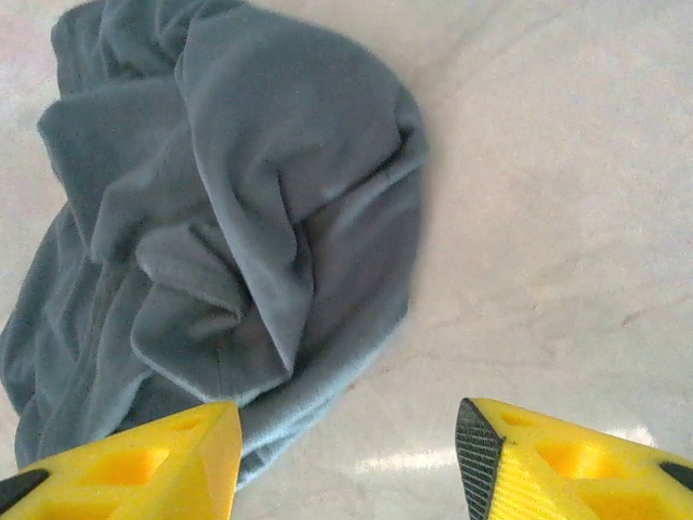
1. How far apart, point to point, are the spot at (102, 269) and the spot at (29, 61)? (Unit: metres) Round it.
About 0.18 meters
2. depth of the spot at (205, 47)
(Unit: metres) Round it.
About 0.20 meters
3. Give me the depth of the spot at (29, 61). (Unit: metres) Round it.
About 0.31 meters
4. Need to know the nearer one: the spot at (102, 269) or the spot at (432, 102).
The spot at (432, 102)
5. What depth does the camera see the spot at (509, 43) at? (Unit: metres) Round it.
About 0.18 meters
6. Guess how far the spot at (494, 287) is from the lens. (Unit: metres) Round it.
About 0.20 meters
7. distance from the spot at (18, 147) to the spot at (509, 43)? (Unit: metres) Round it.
About 0.36 meters
